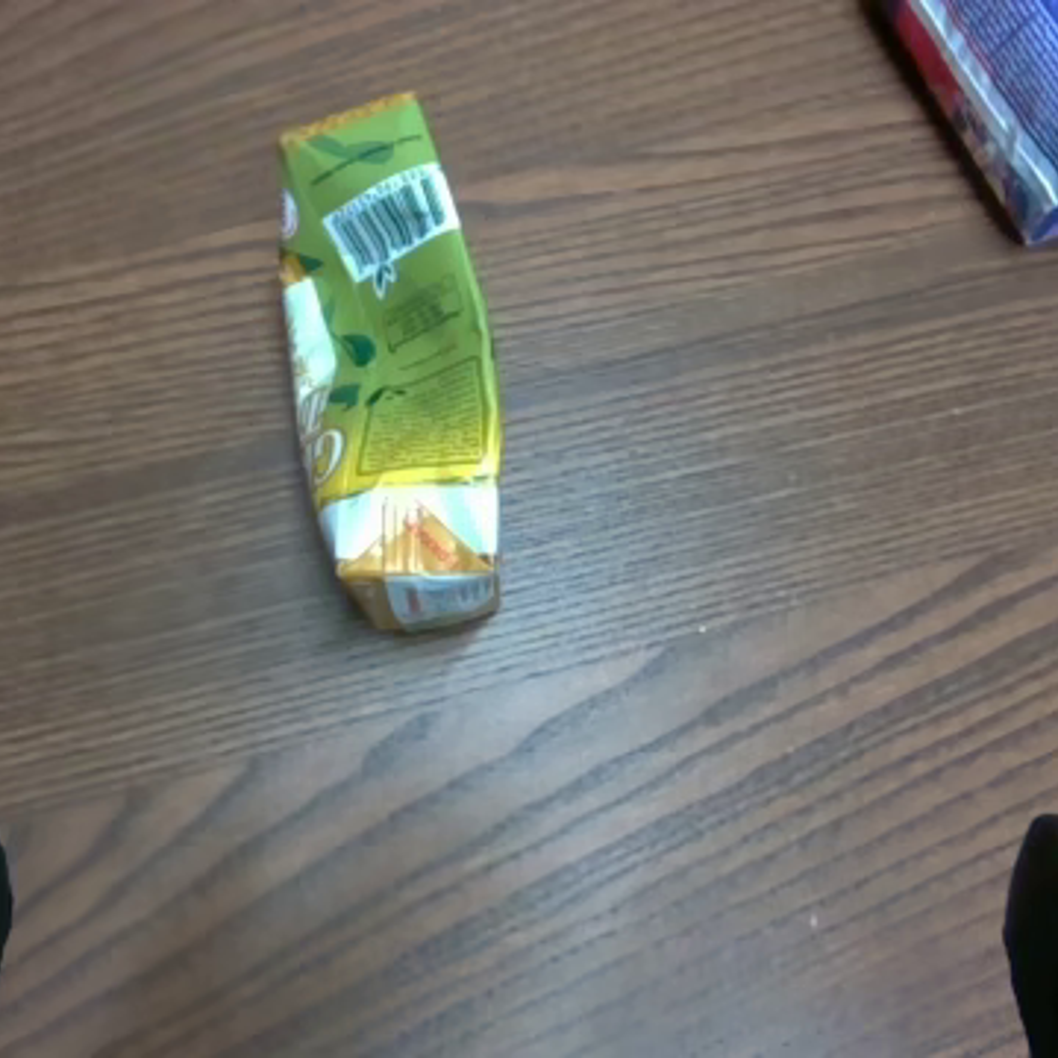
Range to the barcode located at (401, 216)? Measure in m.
It's 0.240m away.
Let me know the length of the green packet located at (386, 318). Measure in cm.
13.5cm, roughly.
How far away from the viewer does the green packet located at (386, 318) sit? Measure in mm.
Estimated at 240mm.
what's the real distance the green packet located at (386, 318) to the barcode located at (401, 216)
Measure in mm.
About 26mm.
